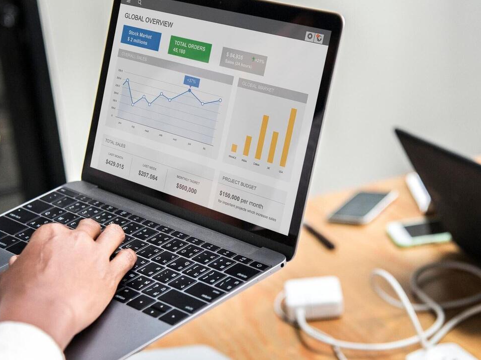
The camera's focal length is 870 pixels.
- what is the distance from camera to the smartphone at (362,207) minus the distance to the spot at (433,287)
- 17.1 cm.
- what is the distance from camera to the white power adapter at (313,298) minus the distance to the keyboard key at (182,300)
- 18.3 cm.
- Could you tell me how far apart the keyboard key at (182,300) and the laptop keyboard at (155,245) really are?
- 8.6 cm.
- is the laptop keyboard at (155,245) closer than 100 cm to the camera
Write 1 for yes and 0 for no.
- 1
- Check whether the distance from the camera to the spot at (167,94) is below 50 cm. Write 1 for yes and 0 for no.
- 0
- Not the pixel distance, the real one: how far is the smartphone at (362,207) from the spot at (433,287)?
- 19.3 cm.
